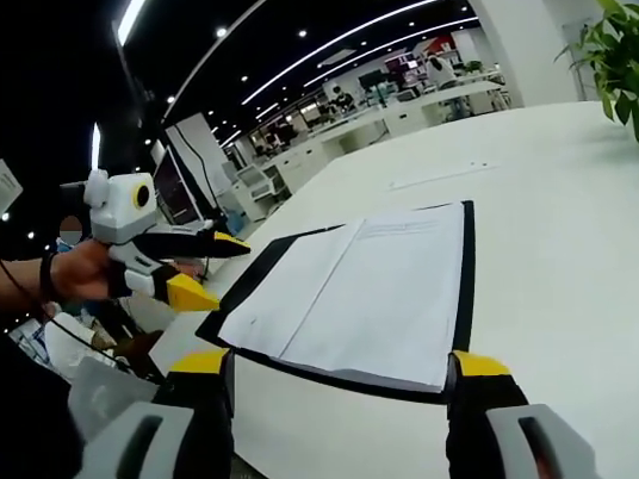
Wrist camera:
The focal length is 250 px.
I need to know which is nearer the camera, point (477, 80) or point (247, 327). point (247, 327)
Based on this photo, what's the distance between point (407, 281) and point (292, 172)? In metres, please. 2.89 meters
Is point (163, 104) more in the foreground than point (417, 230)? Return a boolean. false
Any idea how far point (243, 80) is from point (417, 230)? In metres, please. 5.39 meters
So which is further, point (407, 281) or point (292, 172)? point (292, 172)
